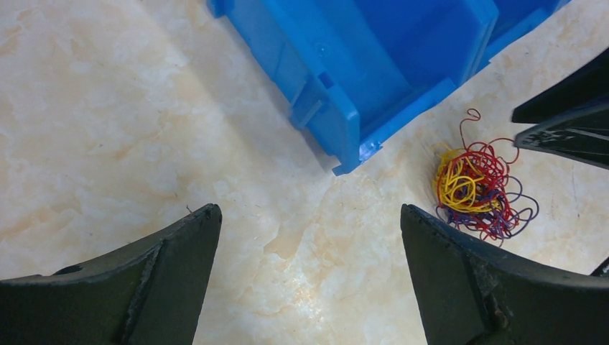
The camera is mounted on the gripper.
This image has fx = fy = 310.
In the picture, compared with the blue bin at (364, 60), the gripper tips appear lower.
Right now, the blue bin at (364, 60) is 24.2 cm from the gripper tips.
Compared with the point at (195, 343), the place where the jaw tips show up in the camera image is higher.
